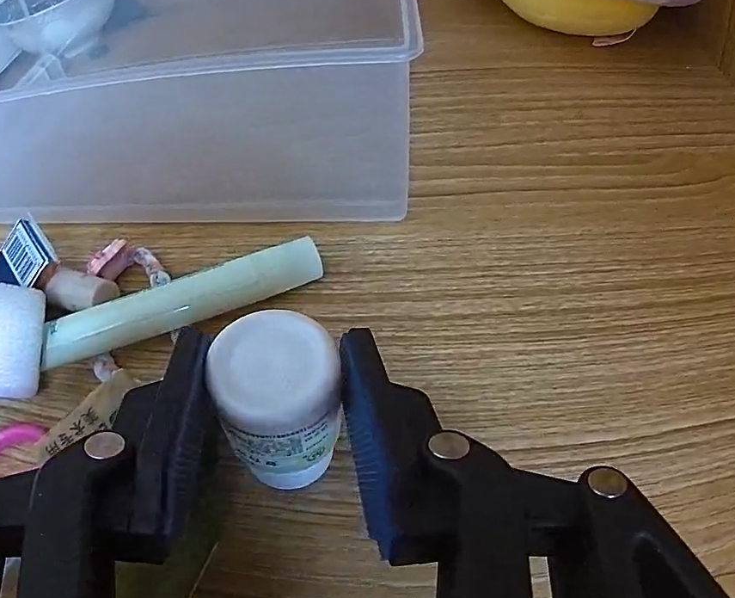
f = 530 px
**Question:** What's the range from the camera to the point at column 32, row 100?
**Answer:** around 152 millimeters

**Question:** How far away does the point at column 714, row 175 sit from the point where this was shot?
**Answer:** around 203 millimeters

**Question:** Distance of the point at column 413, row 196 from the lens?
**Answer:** around 210 millimeters

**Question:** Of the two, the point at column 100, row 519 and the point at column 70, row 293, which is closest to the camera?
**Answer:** the point at column 100, row 519

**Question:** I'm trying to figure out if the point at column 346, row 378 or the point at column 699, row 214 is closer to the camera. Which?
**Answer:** the point at column 346, row 378

